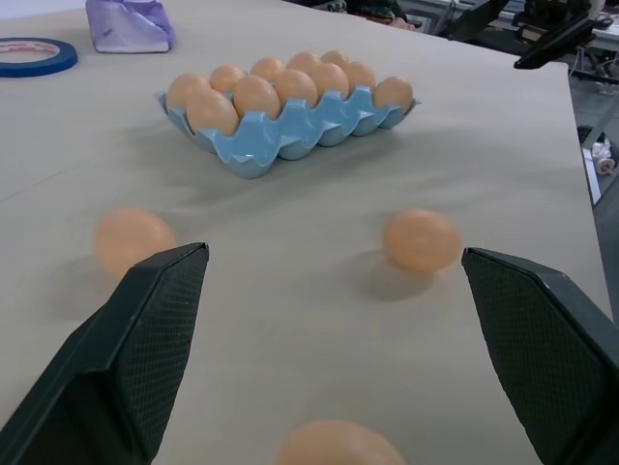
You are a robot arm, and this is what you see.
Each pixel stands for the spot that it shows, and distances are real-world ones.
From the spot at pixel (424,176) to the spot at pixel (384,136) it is 75 mm.
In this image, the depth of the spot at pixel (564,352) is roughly 64 mm.
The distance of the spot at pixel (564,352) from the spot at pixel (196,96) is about 310 mm.
